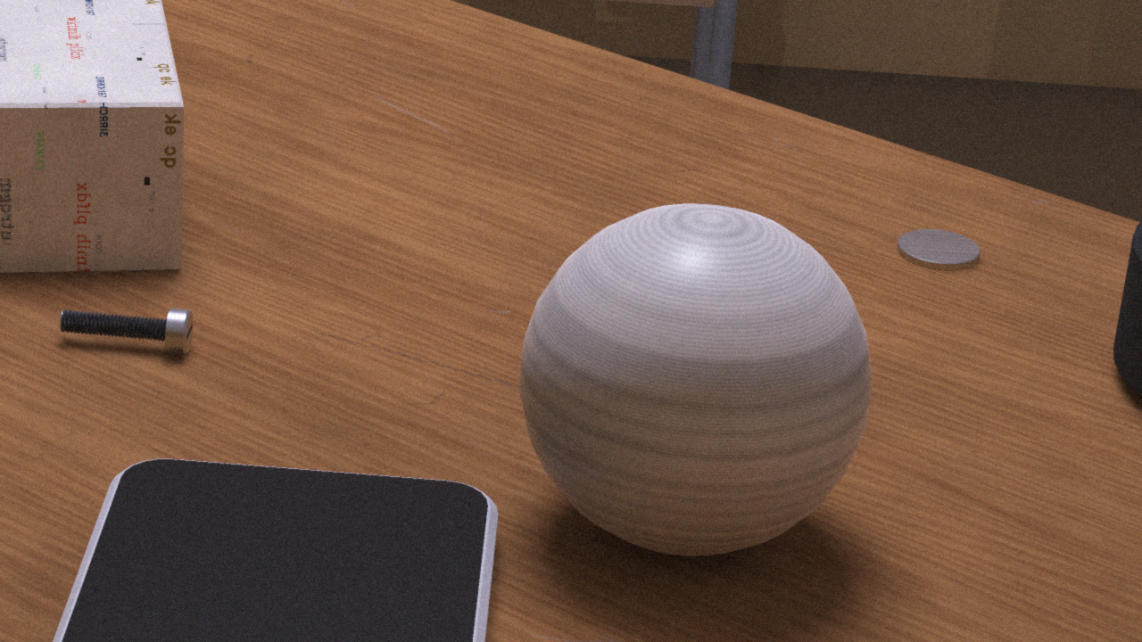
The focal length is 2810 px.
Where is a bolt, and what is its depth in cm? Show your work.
Location: (134, 327)
Endpoints: (60, 320), (192, 332)
Size in pixels = sqrt((192 - 60)^2 + (332 - 320)^2) = 133 px
Physical size ≈ 2.8 cm
Depth = focal length * physical size / size in pixels = 2810 * 2.8 / 133 = 59.2 cm
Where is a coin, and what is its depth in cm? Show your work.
Location: (938, 250)
Endpoints: (898, 243), (979, 256)
Size in pixels = sqrt((979 - 898)^2 + (256 - 243)^2) = 82 px
Physical size ≈ 1.9 cm
Depth = focal length * physical size / size in pixels = 2810 * 1.9 / 82 = 65.1 cm
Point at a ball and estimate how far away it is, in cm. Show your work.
Location: (695, 379)
Endpoints: (520, 380), (871, 380)
Size in pixels = 871 - 520 = 351 px
Physical size ≈ 6.4 cm
Depth = focal length * physical size / size in pixels = 2810 * 6.4 / 351 = 51.2 cm
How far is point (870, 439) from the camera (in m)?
0.576
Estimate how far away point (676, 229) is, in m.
0.504
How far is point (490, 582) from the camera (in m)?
0.501
